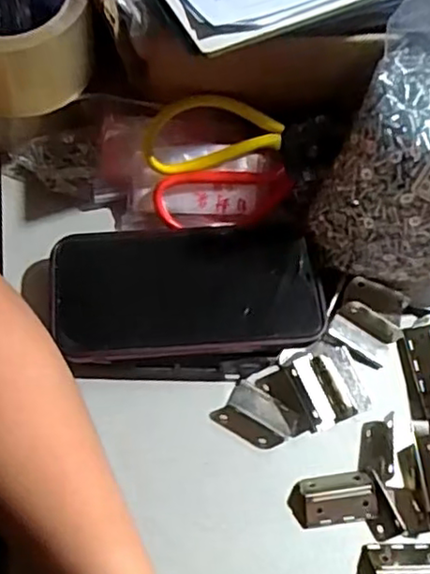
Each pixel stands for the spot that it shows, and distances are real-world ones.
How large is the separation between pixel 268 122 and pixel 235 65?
4.3 cm

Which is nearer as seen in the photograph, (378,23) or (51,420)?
(51,420)

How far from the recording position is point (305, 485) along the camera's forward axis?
1.212 ft

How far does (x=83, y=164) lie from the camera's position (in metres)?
0.429

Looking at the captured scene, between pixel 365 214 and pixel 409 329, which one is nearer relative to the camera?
pixel 365 214

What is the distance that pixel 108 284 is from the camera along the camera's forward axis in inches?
17.21

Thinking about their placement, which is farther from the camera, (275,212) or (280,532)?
(275,212)

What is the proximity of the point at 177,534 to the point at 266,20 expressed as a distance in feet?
0.900

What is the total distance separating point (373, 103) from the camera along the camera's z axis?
35.4cm

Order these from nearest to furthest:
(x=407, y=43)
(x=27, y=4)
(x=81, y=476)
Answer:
(x=81, y=476)
(x=407, y=43)
(x=27, y=4)

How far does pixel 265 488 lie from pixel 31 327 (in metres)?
0.162

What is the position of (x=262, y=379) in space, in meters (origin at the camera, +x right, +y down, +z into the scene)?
(0.029, 0.058, 0.397)

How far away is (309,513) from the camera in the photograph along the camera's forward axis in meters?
0.360

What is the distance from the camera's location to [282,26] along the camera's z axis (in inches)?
12.95

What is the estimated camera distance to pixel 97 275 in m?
0.427

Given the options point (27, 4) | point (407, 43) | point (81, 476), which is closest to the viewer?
point (81, 476)

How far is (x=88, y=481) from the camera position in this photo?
0.298 metres

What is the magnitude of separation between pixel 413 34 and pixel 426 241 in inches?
4.35

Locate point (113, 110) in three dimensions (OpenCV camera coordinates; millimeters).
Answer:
(-66, -115, 418)

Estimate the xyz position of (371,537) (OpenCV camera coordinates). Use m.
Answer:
(0.088, 0.142, 0.363)

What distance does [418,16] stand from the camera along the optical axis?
1.132 ft

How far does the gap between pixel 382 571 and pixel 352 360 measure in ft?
0.402

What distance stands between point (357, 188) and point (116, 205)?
0.515 ft
